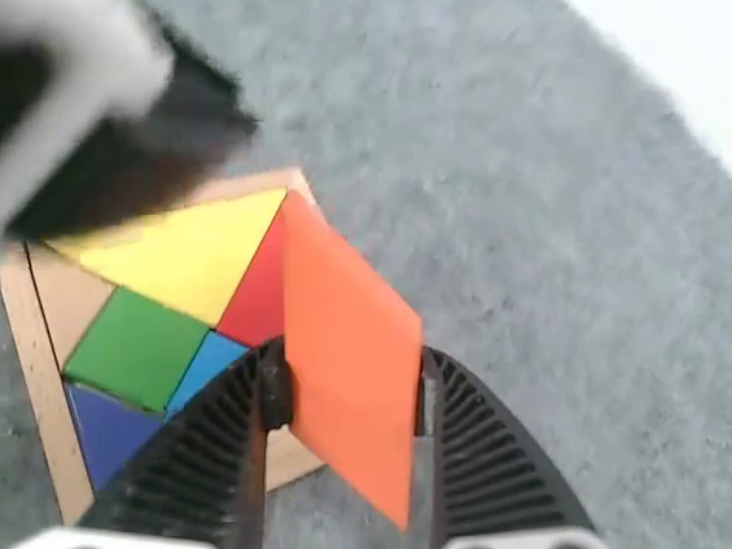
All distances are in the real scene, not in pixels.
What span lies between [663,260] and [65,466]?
298 millimetres

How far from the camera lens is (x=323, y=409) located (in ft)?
0.416

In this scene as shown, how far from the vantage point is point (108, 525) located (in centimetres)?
7.9

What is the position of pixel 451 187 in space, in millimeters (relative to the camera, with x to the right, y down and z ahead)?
(43, -44, 292)

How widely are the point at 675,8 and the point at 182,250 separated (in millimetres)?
318

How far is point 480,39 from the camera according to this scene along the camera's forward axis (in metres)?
0.350

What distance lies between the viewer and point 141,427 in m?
0.197

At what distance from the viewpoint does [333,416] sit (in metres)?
0.126

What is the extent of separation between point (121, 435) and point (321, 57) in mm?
205

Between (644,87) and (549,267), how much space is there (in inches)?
6.85

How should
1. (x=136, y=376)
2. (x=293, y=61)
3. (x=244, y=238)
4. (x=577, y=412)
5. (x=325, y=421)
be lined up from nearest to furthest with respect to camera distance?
(x=325, y=421) < (x=136, y=376) < (x=244, y=238) < (x=577, y=412) < (x=293, y=61)

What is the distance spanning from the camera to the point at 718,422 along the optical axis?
285 mm

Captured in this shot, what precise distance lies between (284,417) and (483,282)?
0.169m

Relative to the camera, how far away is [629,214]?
1.068 feet

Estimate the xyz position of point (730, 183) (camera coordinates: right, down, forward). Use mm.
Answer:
(232, -58, 367)

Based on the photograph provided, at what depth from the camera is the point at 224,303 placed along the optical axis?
22.1 centimetres

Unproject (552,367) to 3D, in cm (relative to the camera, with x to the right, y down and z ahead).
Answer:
(8.6, 4.3, 26.7)

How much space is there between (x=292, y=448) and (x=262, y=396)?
0.108m

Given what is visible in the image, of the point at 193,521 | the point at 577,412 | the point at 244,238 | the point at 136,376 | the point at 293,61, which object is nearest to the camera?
the point at 193,521

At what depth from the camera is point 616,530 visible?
0.802 feet

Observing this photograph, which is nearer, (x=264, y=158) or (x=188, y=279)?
(x=188, y=279)

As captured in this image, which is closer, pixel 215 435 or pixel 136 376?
pixel 215 435

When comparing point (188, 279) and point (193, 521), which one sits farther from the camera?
point (188, 279)
